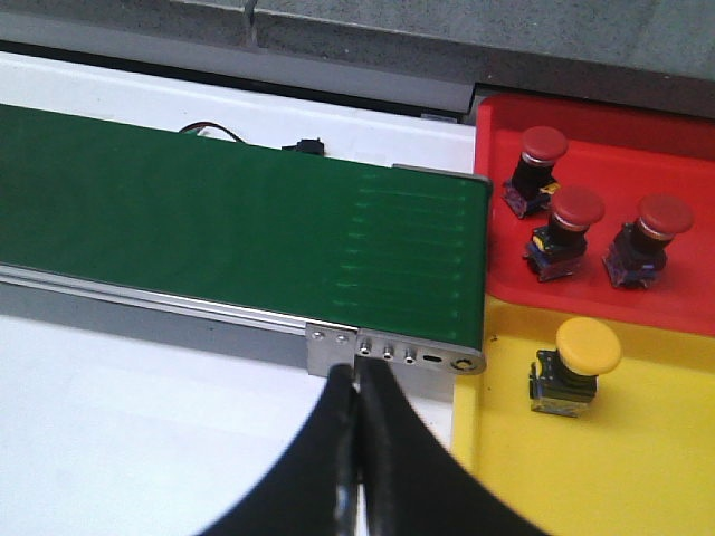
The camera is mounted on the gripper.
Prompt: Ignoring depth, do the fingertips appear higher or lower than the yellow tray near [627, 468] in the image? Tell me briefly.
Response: The fingertips are higher in the image.

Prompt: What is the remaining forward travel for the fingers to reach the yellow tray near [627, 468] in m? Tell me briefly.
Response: It's 0.195 meters.

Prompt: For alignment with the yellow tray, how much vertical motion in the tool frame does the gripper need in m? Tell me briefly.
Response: Just 0.188 meters down.

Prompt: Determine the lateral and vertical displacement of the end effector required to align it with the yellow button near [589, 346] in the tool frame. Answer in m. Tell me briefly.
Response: Shift 0.136 meters to the right and 0.096 meters down.

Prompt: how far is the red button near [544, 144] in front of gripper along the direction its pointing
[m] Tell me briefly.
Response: Roughly 0.350 meters.

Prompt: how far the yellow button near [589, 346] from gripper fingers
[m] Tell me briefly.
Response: 0.256 meters.

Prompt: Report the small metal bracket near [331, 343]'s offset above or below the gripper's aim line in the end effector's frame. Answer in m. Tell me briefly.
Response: It's 0.108 meters down.

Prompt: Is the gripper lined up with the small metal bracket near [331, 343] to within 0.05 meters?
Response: Nope

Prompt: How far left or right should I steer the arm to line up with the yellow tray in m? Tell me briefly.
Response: Estimate: 0.175 meters to the right.

